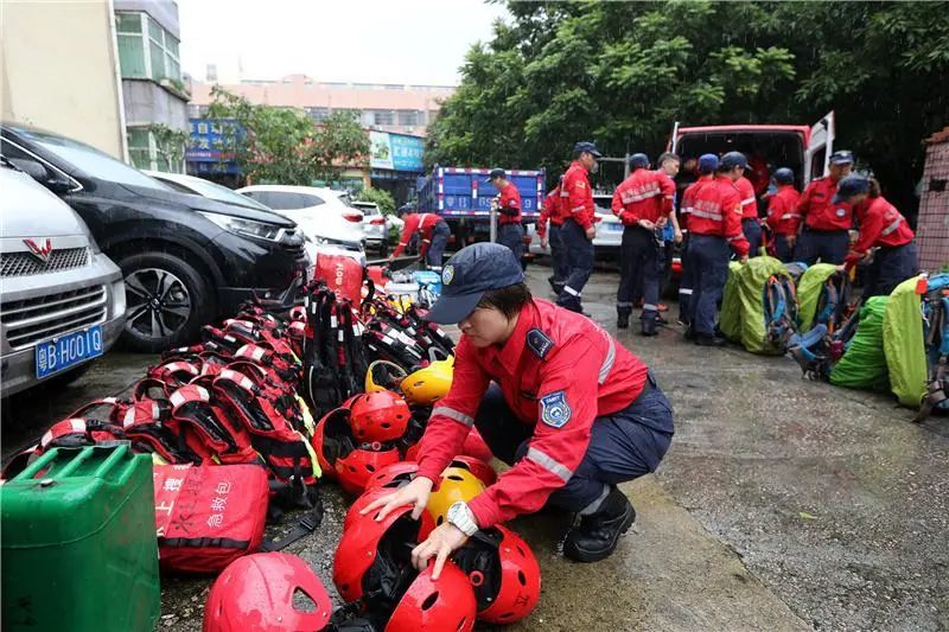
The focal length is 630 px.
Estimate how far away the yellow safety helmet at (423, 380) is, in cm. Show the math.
Opposite edges: (400, 389), (453, 361)
Physical span ≈ 31.6 cm
Span in pixels = sqrt((453 - 400)^2 + (389 - 361)^2) = 60 px
Distance = focal length * physical span / span in pixels = 630 * 31.6 / 60 = 331.8 cm
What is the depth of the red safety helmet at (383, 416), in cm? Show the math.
Opposite edges: (348, 416), (411, 416)
Physical span ≈ 28.5 cm
Span in pixels = 411 - 348 = 63 px
Distance = focal length * physical span / span in pixels = 630 * 28.5 / 63 = 285.0 cm
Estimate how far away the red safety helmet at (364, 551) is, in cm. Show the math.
Opposite edges: (392, 490), (335, 587)
Physical span ≈ 34.2 cm
Span in pixels = sqrt((392 - 335)^2 + (587 - 490)^2) = 113 px
Distance = focal length * physical span / span in pixels = 630 * 34.2 / 113 = 190.7 cm
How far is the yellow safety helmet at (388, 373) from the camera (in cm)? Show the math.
Opposite edges: (365, 376), (406, 376)
Physical span ≈ 24.2 cm
Span in pixels = 406 - 365 = 41 px
Distance = focal length * physical span / span in pixels = 630 * 24.2 / 41 = 371.9 cm
